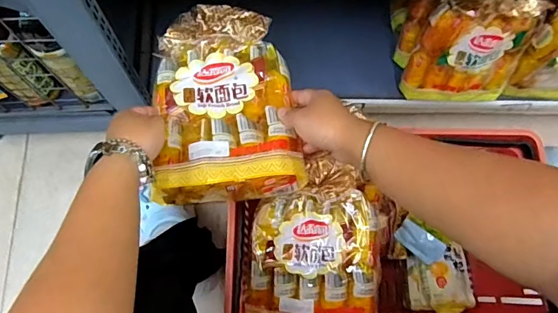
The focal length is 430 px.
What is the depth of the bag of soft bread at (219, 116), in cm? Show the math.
Opposite edges: (228, 5), (228, 200)
Physical span ≈ 25.4 cm
Span in pixels = 200 − 5 = 195 px
Depth = focal length × physical span / span in pixels = 430 × 25.4 / 195 = 56.0 cm
